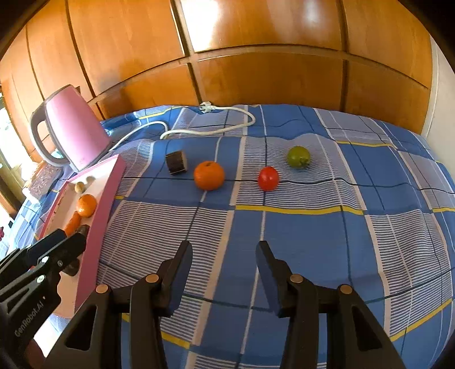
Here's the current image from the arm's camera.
What's the camera's distance to the orange located at (209, 173), in centimeters? No need to be exact. Return JSON.
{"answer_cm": 21}
the red tomato-like fruit located at (269, 177) broader than 6 cm
Return JSON.
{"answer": false}
As seen in the photo, which lies farther from the camera: the green fruit located at (299, 156) or the blue checked bedspread located at (367, 218)? Return JSON.
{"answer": "green fruit"}
